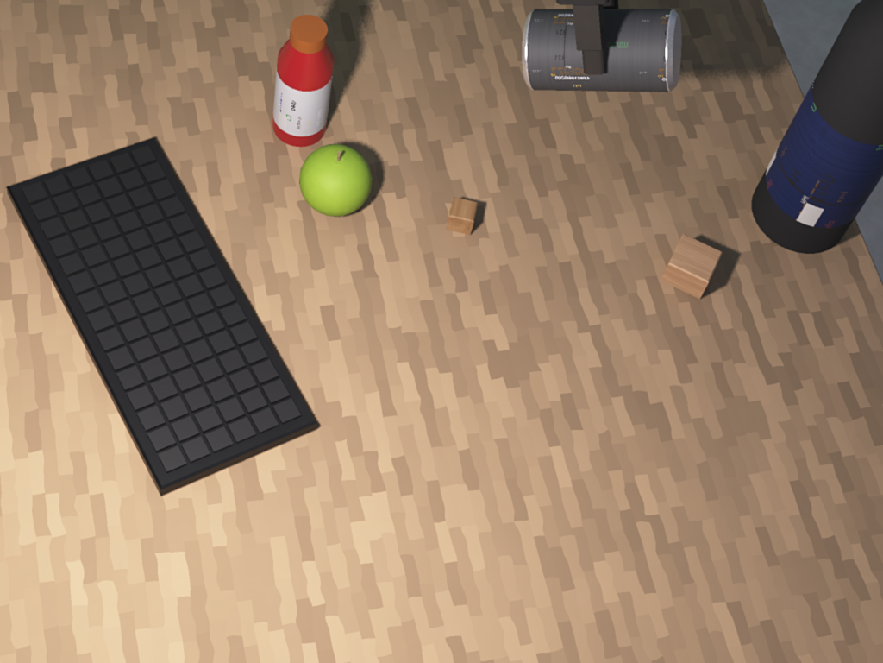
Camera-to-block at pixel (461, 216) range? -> Roughly 127.2 cm
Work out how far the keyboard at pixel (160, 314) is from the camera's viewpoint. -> Roughly 118.6 cm
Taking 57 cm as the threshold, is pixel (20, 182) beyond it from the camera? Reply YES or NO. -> YES
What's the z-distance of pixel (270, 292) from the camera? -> Roughly 123.1 cm
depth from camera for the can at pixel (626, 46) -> Roughly 120.1 cm
